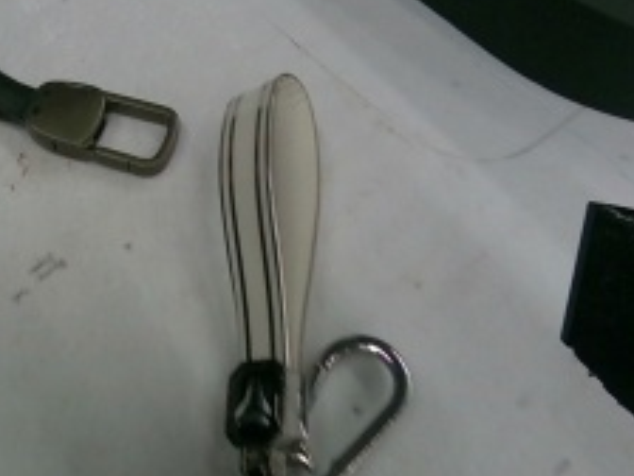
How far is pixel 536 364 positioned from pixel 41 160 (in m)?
0.14

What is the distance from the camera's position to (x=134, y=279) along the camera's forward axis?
0.15 meters

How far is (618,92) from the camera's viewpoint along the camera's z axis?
0.610 ft

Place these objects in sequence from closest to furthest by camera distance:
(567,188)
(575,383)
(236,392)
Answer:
(236,392), (575,383), (567,188)

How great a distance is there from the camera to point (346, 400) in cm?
14.6

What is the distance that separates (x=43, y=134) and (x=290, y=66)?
0.249 ft

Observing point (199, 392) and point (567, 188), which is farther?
point (567, 188)

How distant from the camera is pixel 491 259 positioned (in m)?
0.17

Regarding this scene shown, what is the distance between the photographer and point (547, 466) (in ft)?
0.48

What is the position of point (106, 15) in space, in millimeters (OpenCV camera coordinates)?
(-67, -72, 186)

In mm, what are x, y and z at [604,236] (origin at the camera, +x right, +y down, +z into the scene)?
(39, 0, 93)

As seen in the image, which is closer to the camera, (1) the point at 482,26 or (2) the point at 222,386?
(2) the point at 222,386

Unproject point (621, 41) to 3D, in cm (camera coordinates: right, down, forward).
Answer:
(7.8, -5.1, 17.2)

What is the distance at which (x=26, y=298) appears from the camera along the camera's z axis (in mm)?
143

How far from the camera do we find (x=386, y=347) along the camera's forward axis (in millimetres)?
151

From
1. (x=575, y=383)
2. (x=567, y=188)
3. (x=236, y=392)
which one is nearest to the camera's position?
(x=236, y=392)

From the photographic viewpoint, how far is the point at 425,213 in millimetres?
170

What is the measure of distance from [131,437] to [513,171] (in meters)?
0.12

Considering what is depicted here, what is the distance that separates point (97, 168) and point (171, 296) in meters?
0.04

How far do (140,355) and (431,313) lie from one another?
0.07 meters

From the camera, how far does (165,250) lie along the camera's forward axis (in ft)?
0.51

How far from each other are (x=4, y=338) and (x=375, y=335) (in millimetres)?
89
